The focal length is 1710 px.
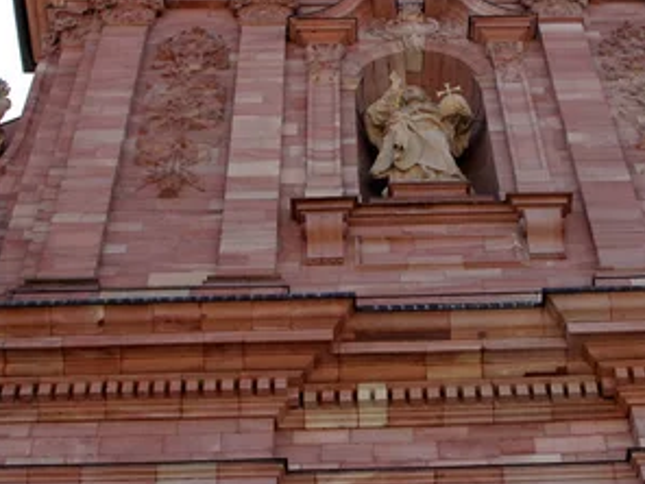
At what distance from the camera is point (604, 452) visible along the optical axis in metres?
12.3

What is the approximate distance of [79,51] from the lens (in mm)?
17888

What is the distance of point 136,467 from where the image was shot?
39.3ft

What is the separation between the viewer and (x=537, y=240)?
14.4m

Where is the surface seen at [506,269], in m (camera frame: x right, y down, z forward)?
(1.54, 0.23, 14.23)

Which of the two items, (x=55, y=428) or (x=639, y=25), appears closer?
(x=55, y=428)

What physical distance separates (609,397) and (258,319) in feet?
8.83

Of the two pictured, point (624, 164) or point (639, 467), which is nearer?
point (639, 467)

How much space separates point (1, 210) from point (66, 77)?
235 cm

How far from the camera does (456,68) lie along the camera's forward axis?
58.1 feet

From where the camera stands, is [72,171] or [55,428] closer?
[55,428]

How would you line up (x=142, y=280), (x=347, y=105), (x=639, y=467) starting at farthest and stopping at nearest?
(x=347, y=105), (x=142, y=280), (x=639, y=467)

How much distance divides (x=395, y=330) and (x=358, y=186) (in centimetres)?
282

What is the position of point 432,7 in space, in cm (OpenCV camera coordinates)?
(118, -252, 1836)

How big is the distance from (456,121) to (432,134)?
0.46m

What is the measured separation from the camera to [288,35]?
17.8 meters

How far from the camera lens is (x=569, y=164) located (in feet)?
51.1

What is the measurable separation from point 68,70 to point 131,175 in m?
2.43

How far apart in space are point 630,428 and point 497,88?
5.40 m

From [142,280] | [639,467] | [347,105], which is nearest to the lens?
[639,467]

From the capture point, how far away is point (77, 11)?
735 inches

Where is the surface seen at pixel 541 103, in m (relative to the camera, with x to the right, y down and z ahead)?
(2.14, -1.35, 16.62)

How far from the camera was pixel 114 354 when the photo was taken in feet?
41.7
